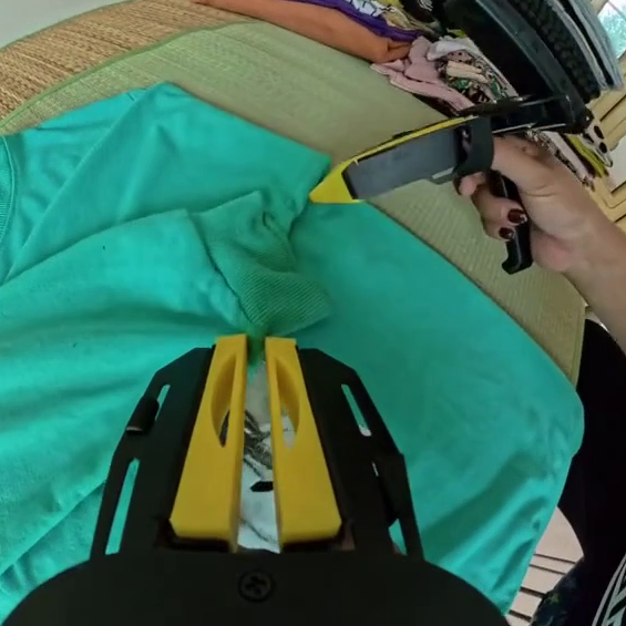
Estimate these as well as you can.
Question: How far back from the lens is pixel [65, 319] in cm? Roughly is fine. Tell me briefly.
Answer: The depth is 21 centimetres.

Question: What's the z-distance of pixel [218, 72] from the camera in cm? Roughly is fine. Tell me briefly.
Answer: That's 45 centimetres.

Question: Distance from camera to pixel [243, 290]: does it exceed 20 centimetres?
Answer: yes

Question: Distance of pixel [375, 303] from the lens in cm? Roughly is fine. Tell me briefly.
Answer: 34 centimetres or so.

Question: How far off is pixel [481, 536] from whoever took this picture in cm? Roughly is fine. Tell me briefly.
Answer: Estimated at 28 centimetres.

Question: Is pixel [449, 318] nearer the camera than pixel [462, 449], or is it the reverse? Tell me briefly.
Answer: The nearer one is pixel [462, 449].

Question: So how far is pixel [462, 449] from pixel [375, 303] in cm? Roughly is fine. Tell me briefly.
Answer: Approximately 19 centimetres.

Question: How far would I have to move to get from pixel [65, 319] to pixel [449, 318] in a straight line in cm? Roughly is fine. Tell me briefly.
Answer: It's about 41 centimetres.

